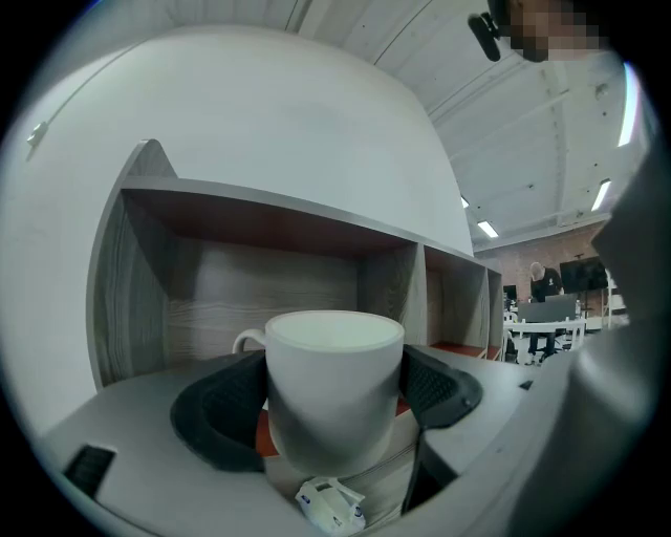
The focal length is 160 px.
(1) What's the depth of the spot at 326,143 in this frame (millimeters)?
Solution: 322 mm
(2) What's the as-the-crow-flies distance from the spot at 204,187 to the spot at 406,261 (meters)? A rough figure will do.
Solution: 0.22 m
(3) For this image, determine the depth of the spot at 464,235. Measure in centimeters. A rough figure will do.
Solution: 59 cm
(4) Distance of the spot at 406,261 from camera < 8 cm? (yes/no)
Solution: No
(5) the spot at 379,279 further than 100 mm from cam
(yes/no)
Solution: Yes
